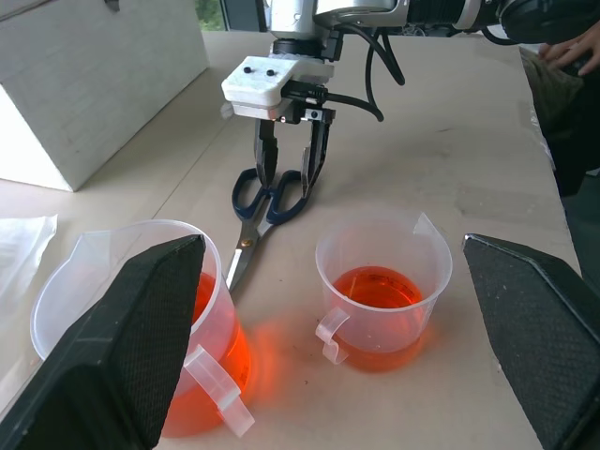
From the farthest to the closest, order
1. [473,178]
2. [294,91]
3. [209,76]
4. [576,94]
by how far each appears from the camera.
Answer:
[576,94] > [209,76] > [473,178] > [294,91]

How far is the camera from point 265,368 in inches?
9.69

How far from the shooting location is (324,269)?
231 mm

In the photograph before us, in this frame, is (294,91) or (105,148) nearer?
(294,91)

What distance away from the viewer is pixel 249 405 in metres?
0.230

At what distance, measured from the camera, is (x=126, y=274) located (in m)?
0.073

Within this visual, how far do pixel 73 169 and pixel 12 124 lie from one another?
6.6 cm

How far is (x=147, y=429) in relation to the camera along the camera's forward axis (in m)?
0.066

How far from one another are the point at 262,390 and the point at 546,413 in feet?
0.644

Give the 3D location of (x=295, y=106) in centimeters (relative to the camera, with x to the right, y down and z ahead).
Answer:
(-0.3, -9.1, 28.1)

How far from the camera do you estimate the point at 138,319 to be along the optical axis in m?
0.064

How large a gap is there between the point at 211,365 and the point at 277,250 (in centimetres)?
15.7

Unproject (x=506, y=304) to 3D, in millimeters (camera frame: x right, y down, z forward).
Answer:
(45, 17, 80)

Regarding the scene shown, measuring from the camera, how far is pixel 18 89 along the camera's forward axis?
1.073 feet

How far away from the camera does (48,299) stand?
188mm

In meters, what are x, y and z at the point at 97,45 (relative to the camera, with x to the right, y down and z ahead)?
(-0.219, -0.196, 0.394)

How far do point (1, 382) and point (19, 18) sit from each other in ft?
0.977

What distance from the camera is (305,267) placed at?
302mm

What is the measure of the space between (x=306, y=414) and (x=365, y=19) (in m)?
0.275

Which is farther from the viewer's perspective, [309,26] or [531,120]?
[531,120]

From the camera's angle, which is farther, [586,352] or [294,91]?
[294,91]

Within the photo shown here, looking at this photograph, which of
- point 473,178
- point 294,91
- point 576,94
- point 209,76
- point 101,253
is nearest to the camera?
point 101,253

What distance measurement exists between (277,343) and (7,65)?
1.082 ft
